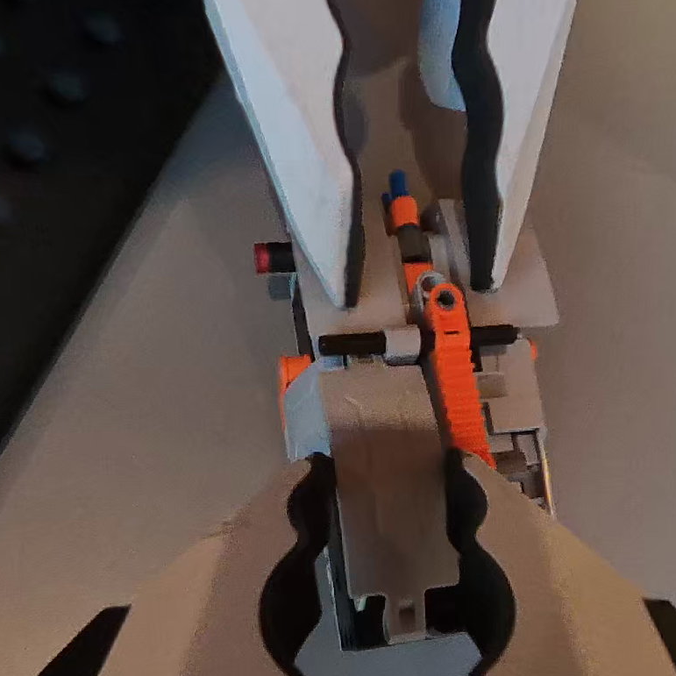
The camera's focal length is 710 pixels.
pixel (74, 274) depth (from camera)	21.6 cm
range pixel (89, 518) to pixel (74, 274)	6.8 cm
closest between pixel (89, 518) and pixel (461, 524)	Pixel (461, 524)
